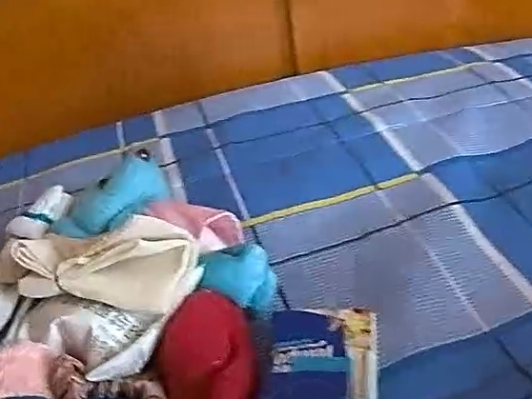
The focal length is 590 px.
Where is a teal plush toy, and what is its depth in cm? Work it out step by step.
Location: (242, 274)
Opposite edges: (205, 255), (275, 289)
Span in pixels = √((275 − 205)² + (289 − 255)²) = 78 px
Physical span ≈ 4.2 cm
Distance = focal length × physical span / span in pixels = 590 × 4.2 / 78 = 31.8 cm
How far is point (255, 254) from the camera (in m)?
0.309
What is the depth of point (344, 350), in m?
0.272
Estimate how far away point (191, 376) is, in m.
0.270
